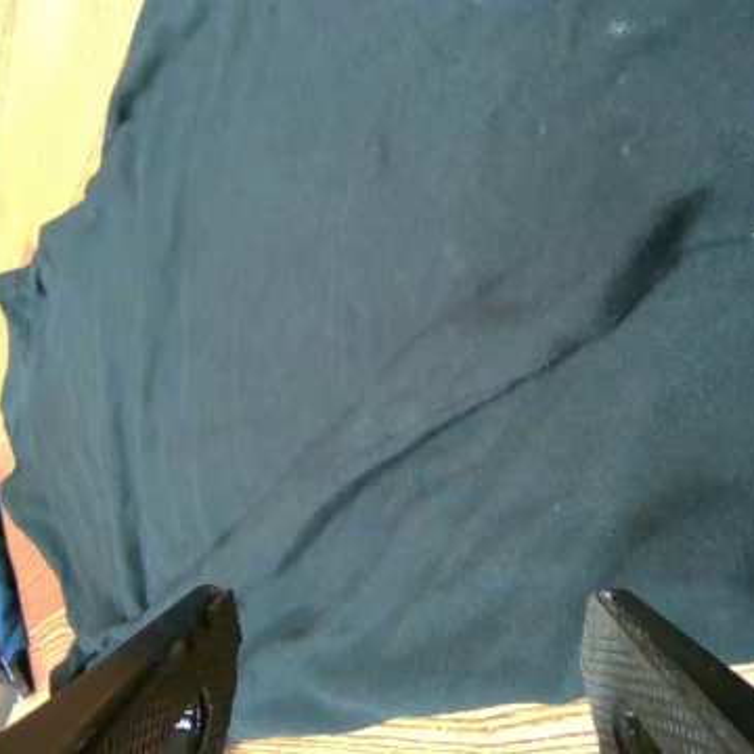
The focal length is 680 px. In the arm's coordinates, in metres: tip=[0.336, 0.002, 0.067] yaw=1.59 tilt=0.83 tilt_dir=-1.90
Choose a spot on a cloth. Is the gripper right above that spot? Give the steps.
Cloth: pixel (436, 384)
Spot straight below the gripper: (668, 489)
Gap right in the image ≈ -0.072 m
Gap up in the image ≈ 0.013 m
Image right, in the arm's axes = (cos(yaw), sin(yaw)) = (cos(1.59), sin(1.59)) = (-0.019, 1.000)
Image up, in the arm's axes = (-sin(yaw), cos(yaw)) = (-1.000, -0.019)
Move = gap right × image right + gap up × image up = -0.072 × (-0.019, 1.000) + 0.013 × (-1.000, -0.019) = (-0.012, -0.072) m
Target = tip + move = (0.336, 0.002) + (-0.012, -0.072) = (0.324, -0.070) m
Length of the move = √((-0.012)² + (-0.072)²) = 0.073 m
Lined up (within 0.02 m)? 0.073 ≥ 0.02, so no
